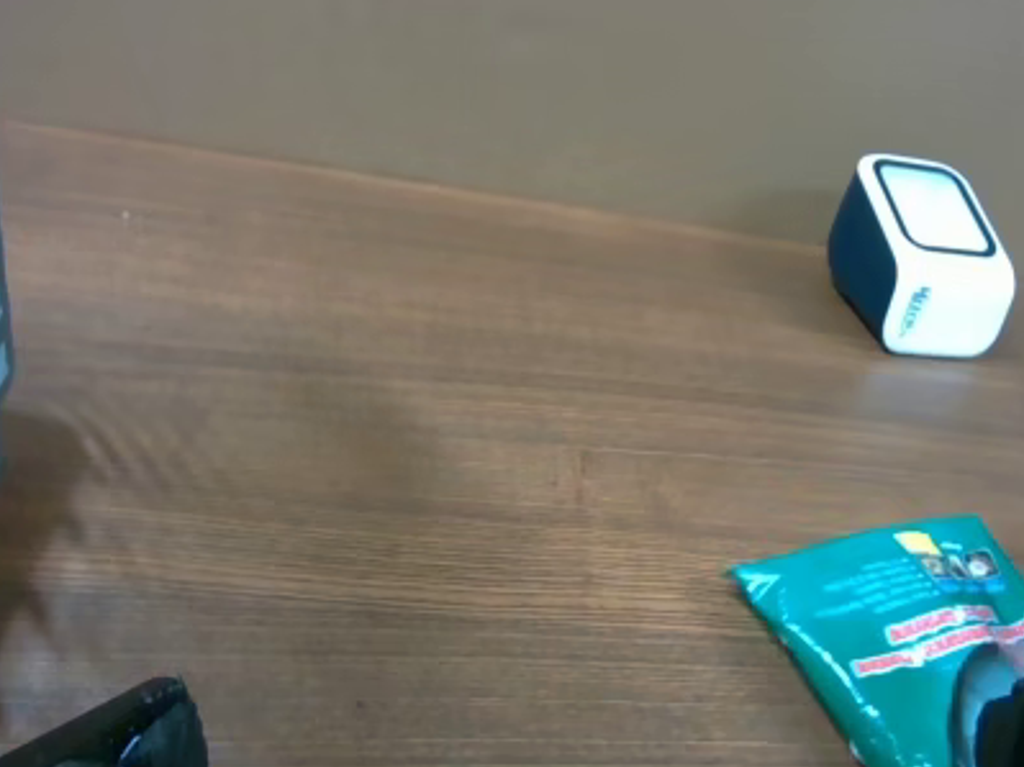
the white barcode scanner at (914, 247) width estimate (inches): 4.4
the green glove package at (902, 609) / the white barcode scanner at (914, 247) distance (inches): 10.7
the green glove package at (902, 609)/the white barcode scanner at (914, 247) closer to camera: green glove package
